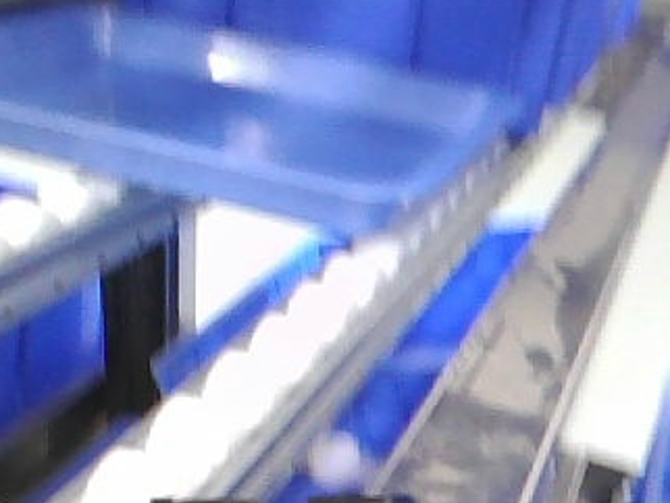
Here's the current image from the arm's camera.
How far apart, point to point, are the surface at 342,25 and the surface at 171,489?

~44.1 cm.

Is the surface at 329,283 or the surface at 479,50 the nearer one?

The surface at 329,283.

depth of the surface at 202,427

~32.4 cm.

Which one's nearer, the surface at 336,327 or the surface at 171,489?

The surface at 171,489.

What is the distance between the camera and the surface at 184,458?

~30.9 cm.

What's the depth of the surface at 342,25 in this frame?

~67.9 cm.

